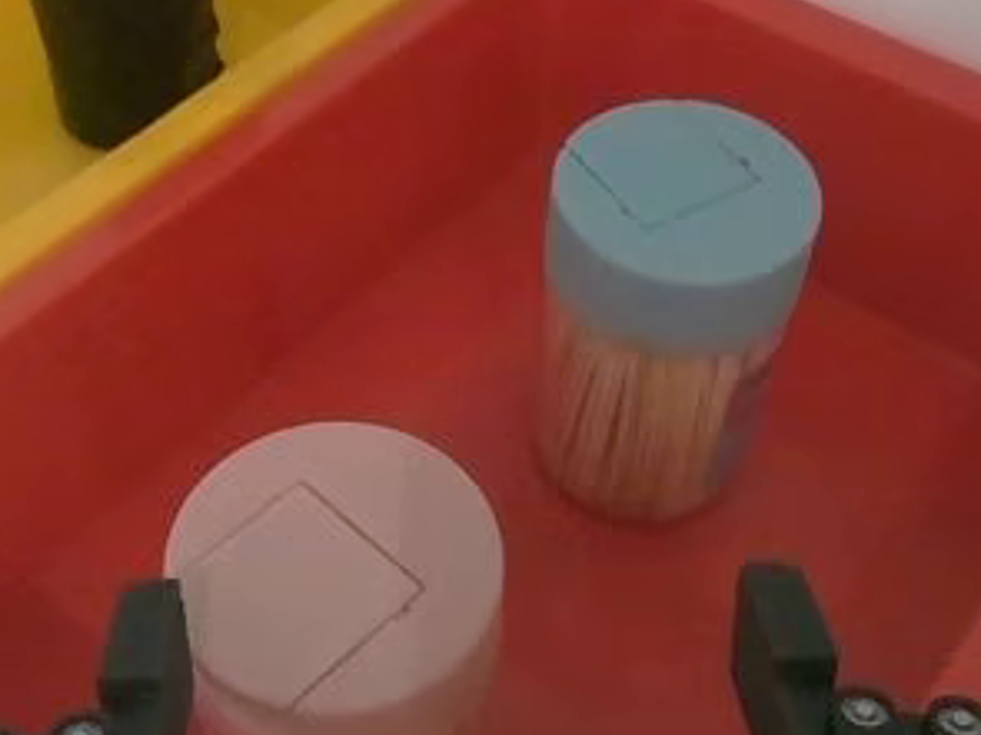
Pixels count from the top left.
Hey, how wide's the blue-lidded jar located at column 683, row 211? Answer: 4.3 cm
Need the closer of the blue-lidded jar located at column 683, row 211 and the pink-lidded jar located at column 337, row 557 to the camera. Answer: the pink-lidded jar
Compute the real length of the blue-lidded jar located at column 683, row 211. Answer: 9.0 cm
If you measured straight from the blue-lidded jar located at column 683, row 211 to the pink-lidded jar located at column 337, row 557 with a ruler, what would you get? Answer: 9.5 cm
